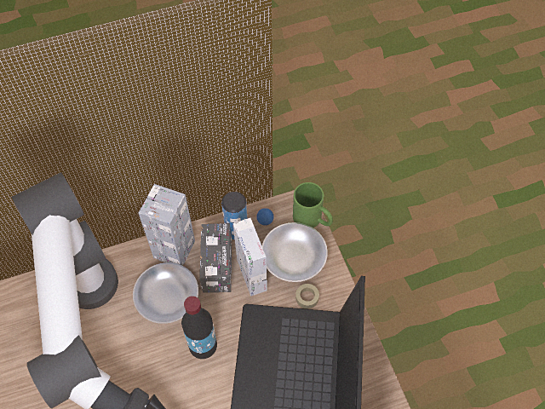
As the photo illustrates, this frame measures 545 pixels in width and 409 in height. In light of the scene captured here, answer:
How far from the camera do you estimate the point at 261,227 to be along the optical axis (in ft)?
5.47

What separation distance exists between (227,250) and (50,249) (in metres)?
0.40

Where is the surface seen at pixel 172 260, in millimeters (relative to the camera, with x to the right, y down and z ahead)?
(-221, 123, 1594)

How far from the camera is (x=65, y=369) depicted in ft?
4.00

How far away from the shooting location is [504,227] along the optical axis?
8.144ft

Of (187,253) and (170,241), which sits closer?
(170,241)

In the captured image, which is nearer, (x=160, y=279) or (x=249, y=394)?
(x=249, y=394)

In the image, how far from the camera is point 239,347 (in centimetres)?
151.0

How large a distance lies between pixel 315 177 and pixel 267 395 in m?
1.24

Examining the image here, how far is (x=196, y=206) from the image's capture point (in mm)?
2226

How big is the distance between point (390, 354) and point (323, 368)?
0.83 metres

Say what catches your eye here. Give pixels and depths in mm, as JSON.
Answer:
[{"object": "mug", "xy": [310, 198], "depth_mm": 1670}]

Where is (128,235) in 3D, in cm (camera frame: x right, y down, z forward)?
(-44.7, 9.6, 223.1)

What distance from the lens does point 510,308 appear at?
2.33 meters

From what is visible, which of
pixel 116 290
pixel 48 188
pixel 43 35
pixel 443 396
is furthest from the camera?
pixel 43 35

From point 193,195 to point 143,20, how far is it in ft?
2.43

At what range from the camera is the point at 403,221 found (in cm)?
249.6

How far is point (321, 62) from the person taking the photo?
285.5 cm
